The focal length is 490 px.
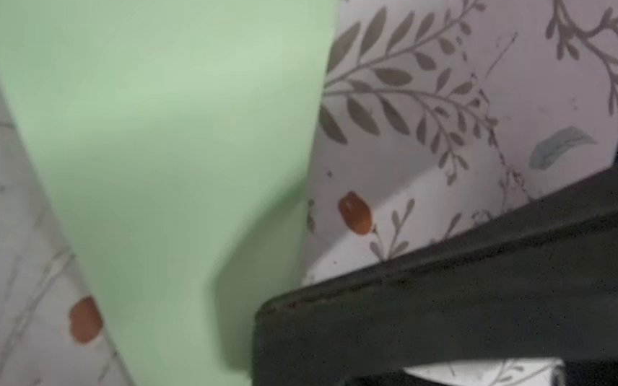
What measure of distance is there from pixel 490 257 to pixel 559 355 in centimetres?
1.7

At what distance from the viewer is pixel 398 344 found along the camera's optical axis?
0.069 m

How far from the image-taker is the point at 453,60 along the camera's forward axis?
4.32 inches

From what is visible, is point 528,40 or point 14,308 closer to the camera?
point 14,308

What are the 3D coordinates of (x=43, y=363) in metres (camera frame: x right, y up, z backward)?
(-0.043, -0.026, -0.072)

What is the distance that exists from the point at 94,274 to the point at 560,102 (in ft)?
0.374

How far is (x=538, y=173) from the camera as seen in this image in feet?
0.415

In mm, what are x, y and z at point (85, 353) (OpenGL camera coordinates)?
(-37, -25, -75)

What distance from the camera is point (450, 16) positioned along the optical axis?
0.108m

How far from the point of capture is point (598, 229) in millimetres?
75

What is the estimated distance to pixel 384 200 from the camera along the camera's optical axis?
0.103 meters

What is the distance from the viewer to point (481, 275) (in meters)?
0.069

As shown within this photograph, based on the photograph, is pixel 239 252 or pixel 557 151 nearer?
pixel 239 252

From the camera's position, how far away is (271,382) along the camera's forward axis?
0.077m

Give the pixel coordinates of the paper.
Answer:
(152, 40)

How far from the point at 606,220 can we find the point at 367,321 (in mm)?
38

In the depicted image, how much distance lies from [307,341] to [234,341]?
0.060ft

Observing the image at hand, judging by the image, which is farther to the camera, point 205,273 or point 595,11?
point 595,11
